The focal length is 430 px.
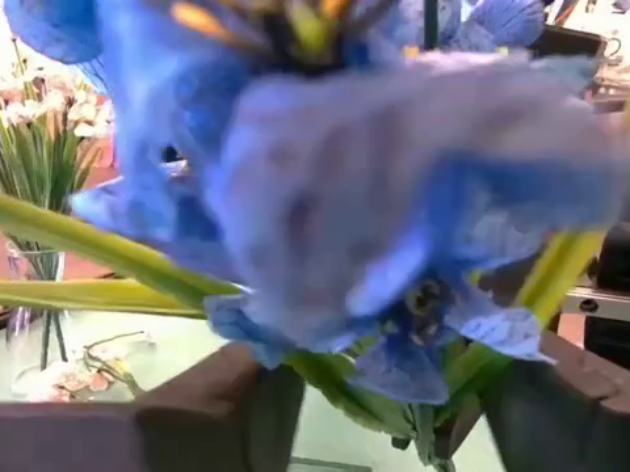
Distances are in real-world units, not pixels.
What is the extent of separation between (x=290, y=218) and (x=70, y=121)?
0.39 meters

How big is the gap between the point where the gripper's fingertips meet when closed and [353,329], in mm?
46

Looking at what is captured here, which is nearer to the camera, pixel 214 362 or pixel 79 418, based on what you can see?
pixel 79 418

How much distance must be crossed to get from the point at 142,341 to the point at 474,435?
15.04 inches

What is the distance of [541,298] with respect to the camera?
0.07 meters

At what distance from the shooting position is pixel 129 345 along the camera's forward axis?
50.4 centimetres

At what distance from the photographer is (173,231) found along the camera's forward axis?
6.4 cm

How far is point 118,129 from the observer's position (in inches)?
2.51

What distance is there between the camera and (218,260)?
64 mm

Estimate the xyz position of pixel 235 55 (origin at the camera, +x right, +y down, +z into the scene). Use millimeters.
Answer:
(-10, -24, 58)

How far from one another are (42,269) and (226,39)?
41.2 centimetres

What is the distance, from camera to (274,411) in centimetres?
7.5

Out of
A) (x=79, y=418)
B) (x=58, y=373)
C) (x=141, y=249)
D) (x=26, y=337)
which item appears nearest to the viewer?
(x=79, y=418)

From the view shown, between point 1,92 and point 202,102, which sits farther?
point 1,92

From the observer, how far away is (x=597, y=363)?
2.60 inches

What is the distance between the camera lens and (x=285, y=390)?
81 millimetres

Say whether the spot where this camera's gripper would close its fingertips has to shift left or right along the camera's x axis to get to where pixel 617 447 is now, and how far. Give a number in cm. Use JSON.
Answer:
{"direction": "right", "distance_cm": 2.0}

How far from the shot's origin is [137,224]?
0.07 metres

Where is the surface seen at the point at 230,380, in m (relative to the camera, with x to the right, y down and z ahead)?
(-0.013, 0.022, 0.065)

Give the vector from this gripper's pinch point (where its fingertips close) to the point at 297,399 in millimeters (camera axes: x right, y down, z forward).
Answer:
(-23, 15, -16)

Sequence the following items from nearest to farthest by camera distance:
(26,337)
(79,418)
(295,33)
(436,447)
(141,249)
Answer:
(79,418) → (295,33) → (141,249) → (436,447) → (26,337)

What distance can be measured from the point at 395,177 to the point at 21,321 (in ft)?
1.48

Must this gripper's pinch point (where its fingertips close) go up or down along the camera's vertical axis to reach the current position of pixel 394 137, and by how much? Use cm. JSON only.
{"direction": "up", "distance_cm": 3.3}

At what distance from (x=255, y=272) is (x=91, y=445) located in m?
0.03

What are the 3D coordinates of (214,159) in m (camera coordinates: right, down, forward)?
(-0.014, -0.011, 0.060)

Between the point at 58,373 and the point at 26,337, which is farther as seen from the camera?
the point at 26,337
